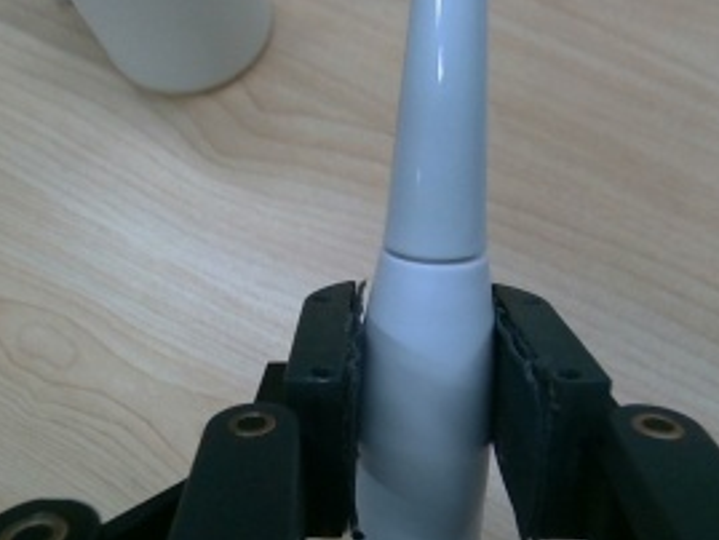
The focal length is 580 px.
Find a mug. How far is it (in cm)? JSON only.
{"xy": [180, 25], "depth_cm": 20.3}
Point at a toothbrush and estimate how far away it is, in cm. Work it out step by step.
Location: (426, 378)
Opposite edges: (372, 291), (490, 297)
Size in the image = √((490 − 372)² + (297 − 291)²) = 118 px
True size ≈ 1.8 cm
Distance = focal length × true size ÷ size in the image = 580 × 1.8 ÷ 118 = 8.8 cm
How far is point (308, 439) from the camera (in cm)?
7.5
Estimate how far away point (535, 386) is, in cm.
7.7
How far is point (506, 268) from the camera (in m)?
0.205
